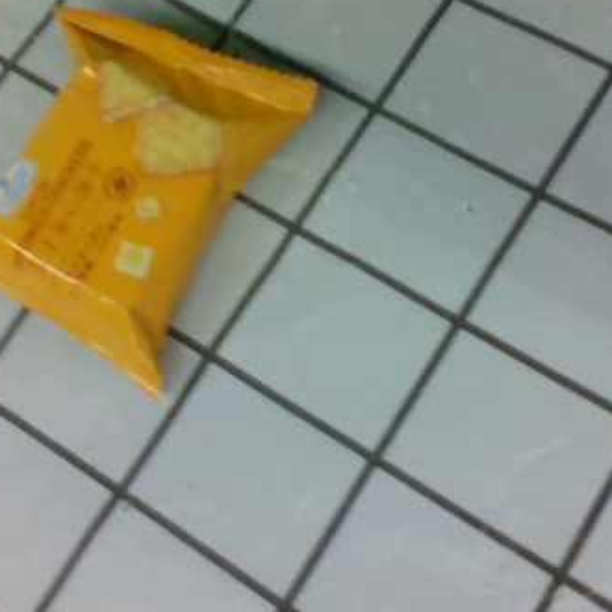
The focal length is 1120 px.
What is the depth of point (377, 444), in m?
0.263
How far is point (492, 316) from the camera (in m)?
0.269
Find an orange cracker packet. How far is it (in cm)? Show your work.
Location: (93, 230)
Opposite edges: (45, 315), (190, 44)
Size in the image = √((190 - 45)² + (315 - 44)²) = 307 px
Physical size ≈ 7.6 cm
Depth = focal length × physical size / size in the image = 1120 × 7.6 / 307 = 27.7 cm
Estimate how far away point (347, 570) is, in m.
0.254
